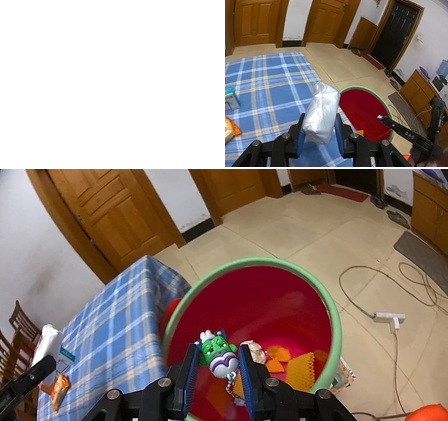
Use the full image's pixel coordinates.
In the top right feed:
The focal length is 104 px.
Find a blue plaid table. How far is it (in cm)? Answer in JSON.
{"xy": [264, 82], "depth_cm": 24.3}
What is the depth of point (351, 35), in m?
2.04
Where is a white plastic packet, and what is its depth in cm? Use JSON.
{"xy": [322, 113], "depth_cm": 10.2}
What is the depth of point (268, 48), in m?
1.43
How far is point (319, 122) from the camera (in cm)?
9.4
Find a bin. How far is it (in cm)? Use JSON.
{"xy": [363, 111], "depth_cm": 43.1}
